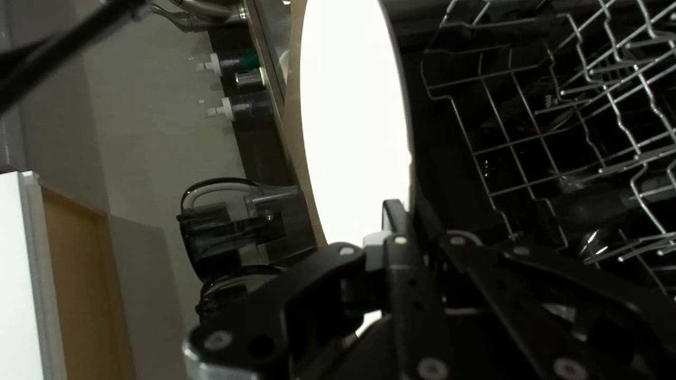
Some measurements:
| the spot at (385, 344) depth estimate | 8.4 centimetres. |
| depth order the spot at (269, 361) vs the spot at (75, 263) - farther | The spot at (75, 263). |
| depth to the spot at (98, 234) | 88.0 centimetres. |
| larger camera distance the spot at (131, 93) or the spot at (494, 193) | The spot at (131, 93). |
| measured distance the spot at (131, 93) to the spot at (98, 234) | 37.0 centimetres. |
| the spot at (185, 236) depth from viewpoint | 76.7 centimetres. |
